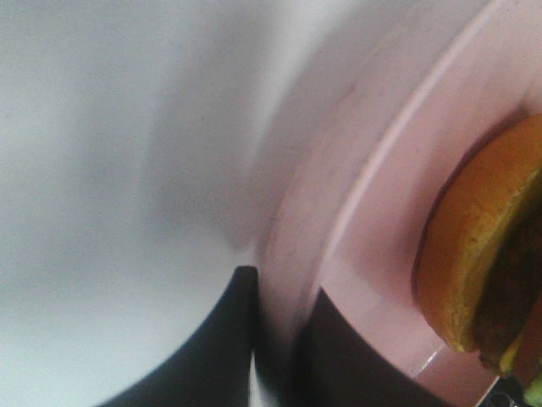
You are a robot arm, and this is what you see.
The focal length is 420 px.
* **spatial distance pixel (137, 50) to pixel (169, 68) (m):** 0.008
* **pixel (169, 68) vs pixel (484, 164) nearer:** pixel (169, 68)
* **proximity winner pixel (58, 214) vs pixel (446, 214):** pixel (58, 214)
* **pixel (137, 50) z-depth (m):** 0.096
* **sensor-to-pixel (51, 338) distance (m):** 0.115
* **sensor-to-pixel (3, 281) distance (m):** 0.102
